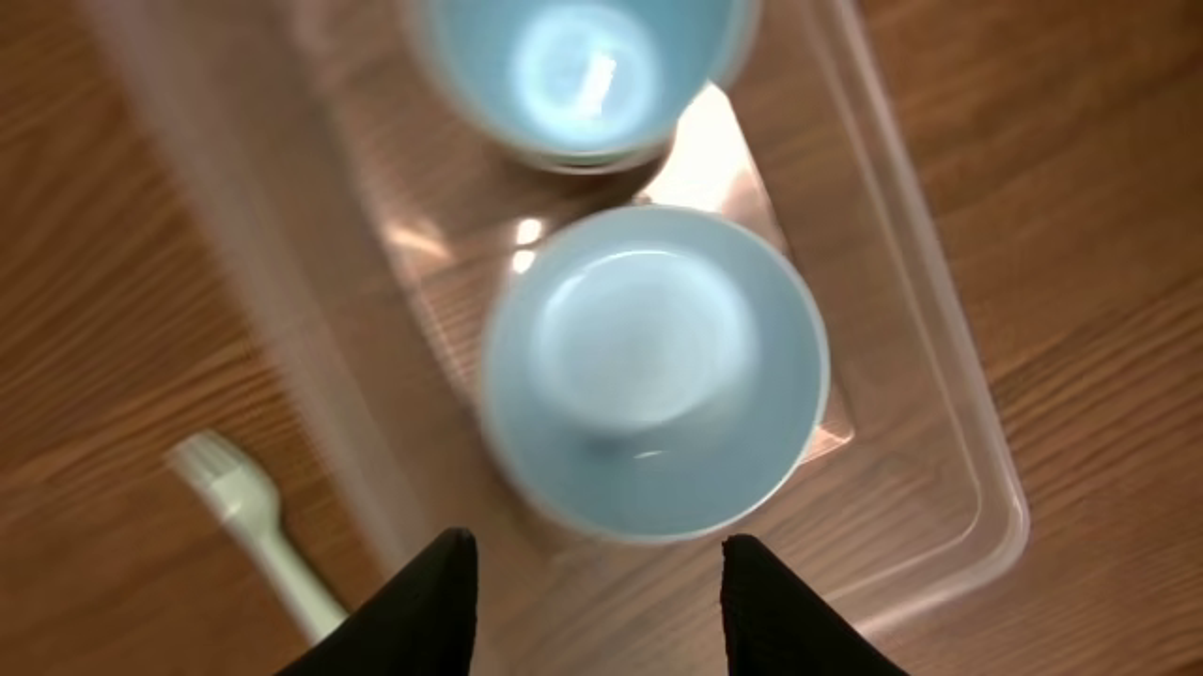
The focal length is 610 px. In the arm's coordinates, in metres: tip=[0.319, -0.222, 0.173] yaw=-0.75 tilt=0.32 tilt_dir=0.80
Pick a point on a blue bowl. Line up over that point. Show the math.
Blue bowl: at (658, 365)
Going straight down, the gripper lands at: (598, 369)
Offset right in the image: about 0.026 m
Offset up in the image: about 0.002 m
Image right, in the arm's axes = (cos(yaw), sin(yaw)) = (cos(-0.75), sin(-0.75)) = (0.732, -0.682)
Image up, in the arm's axes = (-sin(yaw), cos(yaw)) = (0.682, 0.732)
Move = offset right * image right + offset up * image up = 0.026 * (0.732, -0.682) + 0.002 * (0.682, 0.732) = (0.020, -0.016) m
Goal = tip + move = (0.319, -0.222) + (0.020, -0.016) = (0.339, -0.238) m
Distance to move = sqrt(0.020^2 + (-0.016)^2) = 0.026 m
Lined up before the move (within 0.02 m)? 0.026 >= 0.02, so no
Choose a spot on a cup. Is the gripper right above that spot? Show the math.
Cup: at (574, 76)
Going straight down, the gripper lands at: (598, 369)
Offset right in the image: about -0.010 m
Offset up in the image: about 0.110 m
Image right, in the arm's axes = (cos(yaw), sin(yaw)) = (cos(-0.75), sin(-0.75)) = (0.732, -0.682)
Image up, in the arm's axes = (-sin(yaw), cos(yaw)) = (0.682, 0.732)
Move = offset right * image right + offset up * image up = -0.010 * (0.732, -0.682) + 0.110 * (0.682, 0.732) = (0.068, 0.087) m
Goal = tip + move = (0.319, -0.222) + (0.068, 0.087) = (0.387, -0.135) m
Distance to move = sqrt(0.068^2 + 0.087^2) = 0.110 m
Lined up (within 0.02 m)? 0.110 >= 0.02, so no
